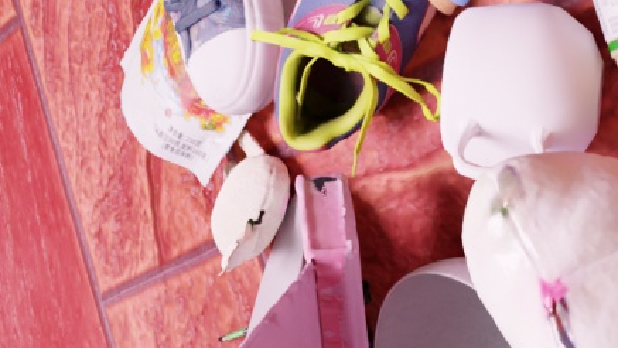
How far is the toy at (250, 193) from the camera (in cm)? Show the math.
Opposite edges: (271, 155), (223, 273)
Real size ≈ 8.8 cm
Size in pixels = √((271 − 223)² + (273 − 155)²) = 127 px
Focal length ≈ 1300 px
Distance = focal length × real size / size in pixels = 1300 × 8.8 / 127 = 90.1 cm
